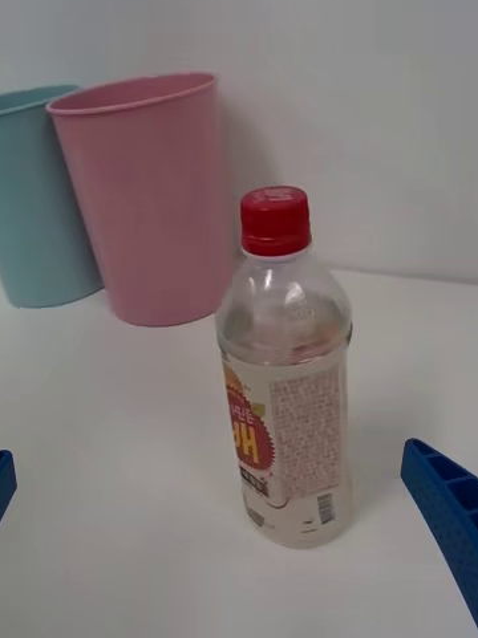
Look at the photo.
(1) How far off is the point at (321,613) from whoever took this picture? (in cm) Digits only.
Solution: 28.1
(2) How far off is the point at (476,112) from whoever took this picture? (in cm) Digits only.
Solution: 46.6
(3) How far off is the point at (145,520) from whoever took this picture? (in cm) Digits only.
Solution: 34.0
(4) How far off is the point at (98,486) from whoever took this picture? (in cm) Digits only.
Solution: 36.9
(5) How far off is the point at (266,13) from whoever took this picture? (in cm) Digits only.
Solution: 49.1
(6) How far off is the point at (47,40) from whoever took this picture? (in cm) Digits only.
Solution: 60.1
